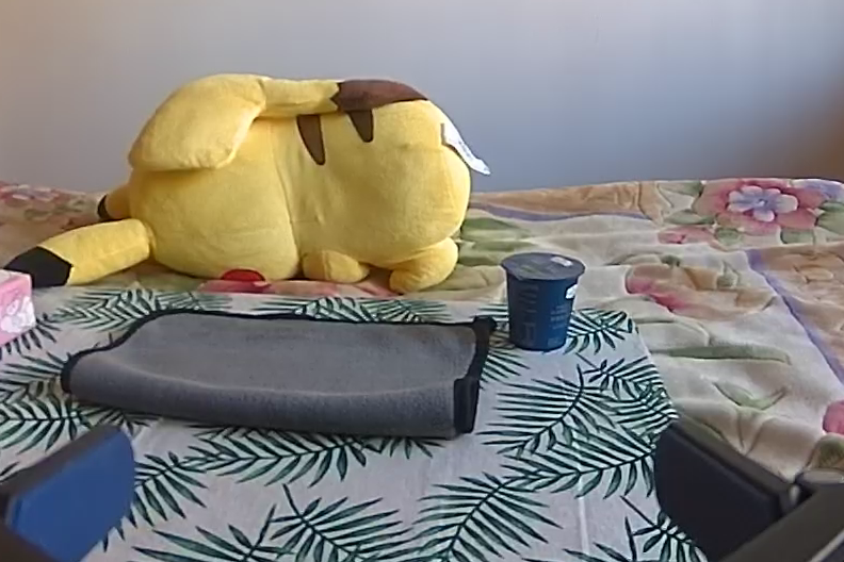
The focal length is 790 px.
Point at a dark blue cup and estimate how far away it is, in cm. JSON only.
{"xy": [539, 279], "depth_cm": 61.3}
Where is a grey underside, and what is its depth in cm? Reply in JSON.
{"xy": [213, 370], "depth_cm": 56.6}
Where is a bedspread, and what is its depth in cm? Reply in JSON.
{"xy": [776, 336], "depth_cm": 67.9}
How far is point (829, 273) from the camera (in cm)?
83.8
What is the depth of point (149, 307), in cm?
72.2
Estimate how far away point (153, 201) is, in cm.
82.3
